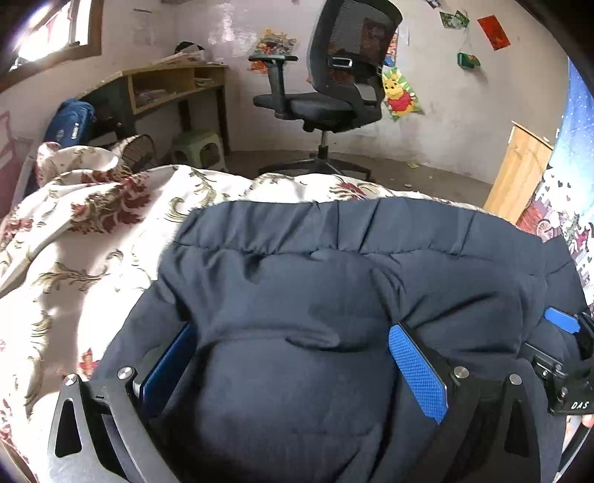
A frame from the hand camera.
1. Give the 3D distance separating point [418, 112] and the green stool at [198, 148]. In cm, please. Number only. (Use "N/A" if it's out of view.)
159.3
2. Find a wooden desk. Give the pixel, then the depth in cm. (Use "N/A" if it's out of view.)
[174, 80], 64.9 centimeters
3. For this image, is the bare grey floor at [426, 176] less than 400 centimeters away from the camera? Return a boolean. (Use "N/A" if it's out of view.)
true
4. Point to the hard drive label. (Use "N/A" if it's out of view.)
N/A
